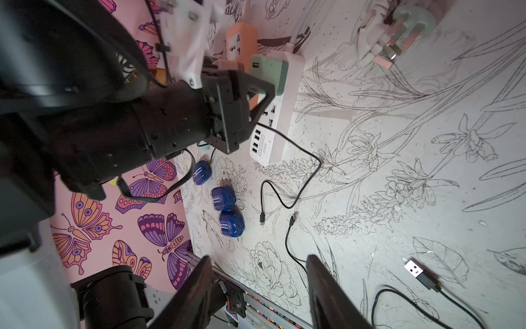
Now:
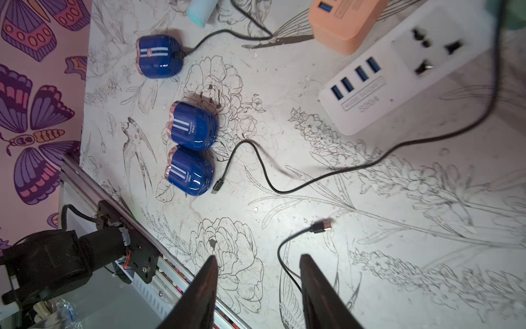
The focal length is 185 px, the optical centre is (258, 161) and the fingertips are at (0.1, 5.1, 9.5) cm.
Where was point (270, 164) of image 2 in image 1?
[259, 197]
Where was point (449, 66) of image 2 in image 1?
[276, 117]
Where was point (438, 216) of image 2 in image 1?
[331, 179]
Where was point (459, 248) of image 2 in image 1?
[350, 191]
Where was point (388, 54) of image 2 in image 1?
[259, 126]
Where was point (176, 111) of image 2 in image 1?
[213, 194]
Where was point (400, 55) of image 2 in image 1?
[262, 123]
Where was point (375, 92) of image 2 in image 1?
[264, 142]
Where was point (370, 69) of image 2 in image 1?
[258, 134]
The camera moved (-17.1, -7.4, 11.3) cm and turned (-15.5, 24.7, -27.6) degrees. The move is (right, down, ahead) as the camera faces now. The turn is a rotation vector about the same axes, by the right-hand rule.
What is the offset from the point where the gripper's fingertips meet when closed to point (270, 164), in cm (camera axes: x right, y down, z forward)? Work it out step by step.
Match in image 1: (259, 197)
Lens distortion: small
Without the rotation = (259, 197) rotated by (15.5, -24.7, 27.6) degrees = (171, 124)
Shift in x = 171 - 270 = -99 px
Pixels from centre = 171 - 258 = -87 px
Depth = (focal length × move right - pixels from centre × move ahead) / shift = (185 × (-17.1) - (-87) × 11.3) / (-99) = (-3163.5 - (-983.1)) / (-99) = -2180.4 / (-99) = 22.0 cm
Right of the camera = (x - centre x) × depth / focal length = (270 - 258) × 22.0 / 185 = 1.4 cm
Down from the camera = (y - centre y) × depth / focal length = (164 - 161) × 22.0 / 185 = 0.4 cm
Offset = (right, down, depth) - fingertips = (1.4, 0.4, 22.0) - (0.1, 5.1, 9.5) = (1.3, -4.7, 12.5) cm
If I closed now, would that point be between the fingertips? no
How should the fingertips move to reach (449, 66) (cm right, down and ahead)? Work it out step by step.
Match in image 1: (276, 117)
Lens distortion: small
Without the rotation = (276, 117) rotated by (15.5, -24.7, 27.6) degrees = (229, 54)
Shift in x = 229 - 449 = -220 px
Pixels from centre = 229 - 258 = -29 px
Depth = (focal length × move right - pixels from centre × move ahead) / shift = (185 × (-17.1) - (-29) × 11.3) / (-220) = (-3163.5 - (-327.7)) / (-220) = -2835.8 / (-220) = 12.9 cm
Right of the camera ≈ 13.4 cm
Down from the camera ≈ -6.1 cm
Offset = (right, down, depth) - fingertips = (13.4, -6.1, 12.9) - (0.1, 5.1, 9.5) = (13.3, -11.2, 3.4) cm
If I closed now, would that point be between the fingertips? no
